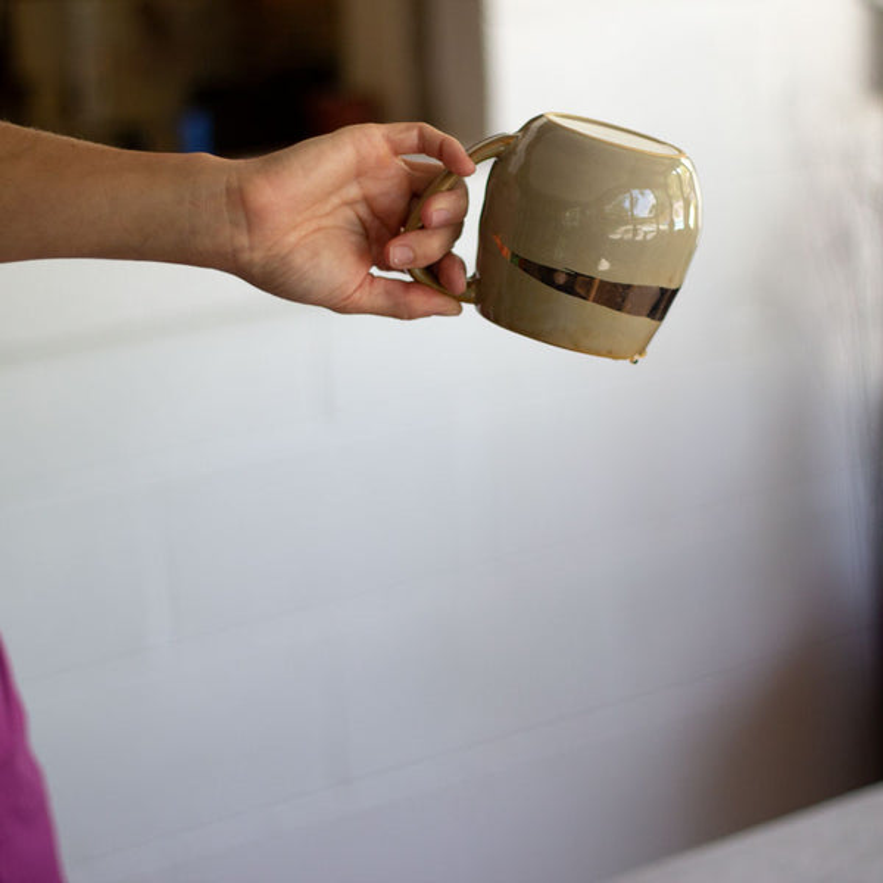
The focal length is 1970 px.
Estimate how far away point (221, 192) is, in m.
0.897
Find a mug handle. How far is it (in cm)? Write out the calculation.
Pixel: (449, 184)
Edges: (430, 287), (484, 139)
Apparent size = sqrt((484 - 430)^2 + (287 - 139)^2) = 158 px
Actual size: about 7.0 cm
Distance from the camera = focal length * actual size / apparent size = 1970 * 7.0 / 158 = 87.3 cm
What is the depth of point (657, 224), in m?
0.813
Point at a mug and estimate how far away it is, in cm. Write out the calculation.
Pixel: (579, 234)
Edges: (405, 228), (696, 237)
Apparent size = sqrt((696 - 405)^2 + (237 - 228)^2) = 291 px
Actual size: about 12.2 cm
Distance from the camera = focal length * actual size / apparent size = 1970 * 12.2 / 291 = 82.6 cm
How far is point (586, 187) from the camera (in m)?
0.810
